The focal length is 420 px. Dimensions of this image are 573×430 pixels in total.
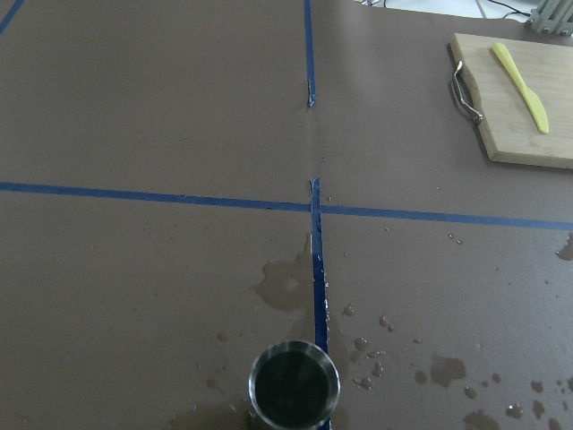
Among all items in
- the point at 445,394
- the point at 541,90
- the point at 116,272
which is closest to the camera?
the point at 445,394

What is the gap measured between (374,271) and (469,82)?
0.33m

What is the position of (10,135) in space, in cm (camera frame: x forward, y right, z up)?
(43.6, -29.1, 8.6)

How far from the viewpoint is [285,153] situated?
46.5cm

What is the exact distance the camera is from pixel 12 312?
0.34 m

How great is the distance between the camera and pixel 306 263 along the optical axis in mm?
391

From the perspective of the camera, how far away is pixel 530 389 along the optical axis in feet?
1.14

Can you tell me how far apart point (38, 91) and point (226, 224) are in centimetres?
28.0

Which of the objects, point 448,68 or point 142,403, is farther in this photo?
point 448,68

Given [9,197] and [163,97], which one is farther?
[163,97]

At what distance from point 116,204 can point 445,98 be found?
0.43 metres

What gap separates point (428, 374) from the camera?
1.132 feet

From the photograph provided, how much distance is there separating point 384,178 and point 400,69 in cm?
20.4

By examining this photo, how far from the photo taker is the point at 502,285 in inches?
15.79

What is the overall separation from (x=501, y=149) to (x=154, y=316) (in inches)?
16.45

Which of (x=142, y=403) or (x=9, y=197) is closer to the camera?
(x=142, y=403)

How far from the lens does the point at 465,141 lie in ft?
1.67

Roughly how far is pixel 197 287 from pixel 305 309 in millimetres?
97

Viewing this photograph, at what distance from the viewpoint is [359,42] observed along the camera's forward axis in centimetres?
60.0

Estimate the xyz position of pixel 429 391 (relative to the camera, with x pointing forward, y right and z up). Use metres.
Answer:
(0.338, 0.116, -0.141)

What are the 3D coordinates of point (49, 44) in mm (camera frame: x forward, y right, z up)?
(524, -300, 219)

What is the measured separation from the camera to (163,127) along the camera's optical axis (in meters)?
0.47

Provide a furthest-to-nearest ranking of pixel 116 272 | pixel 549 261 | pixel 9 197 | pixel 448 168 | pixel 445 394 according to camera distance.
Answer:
pixel 448 168 > pixel 549 261 > pixel 9 197 > pixel 116 272 > pixel 445 394
